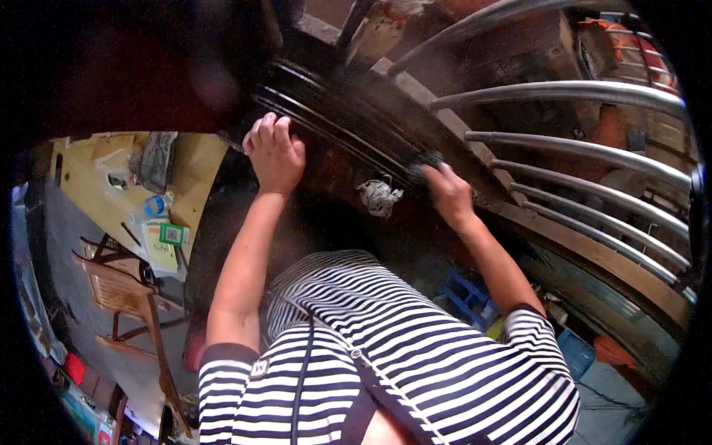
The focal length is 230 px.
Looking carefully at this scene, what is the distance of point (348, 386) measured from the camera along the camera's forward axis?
0.157m

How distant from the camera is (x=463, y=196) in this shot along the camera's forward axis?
1.256ft

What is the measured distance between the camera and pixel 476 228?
373 mm

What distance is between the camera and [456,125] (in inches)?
16.65

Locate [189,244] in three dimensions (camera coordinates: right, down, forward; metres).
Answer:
(-0.595, 0.081, 0.646)

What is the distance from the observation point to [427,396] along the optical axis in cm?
14.7

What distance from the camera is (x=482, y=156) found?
46.1cm

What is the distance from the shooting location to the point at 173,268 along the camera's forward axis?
24.99 inches

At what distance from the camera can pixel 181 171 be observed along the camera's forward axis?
59.5 centimetres

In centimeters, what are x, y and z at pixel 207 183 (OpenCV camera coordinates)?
(-48.3, -12.2, 61.0)

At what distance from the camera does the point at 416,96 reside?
38.3 centimetres

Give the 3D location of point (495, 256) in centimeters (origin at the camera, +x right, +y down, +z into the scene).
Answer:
(24.0, 6.0, 34.3)
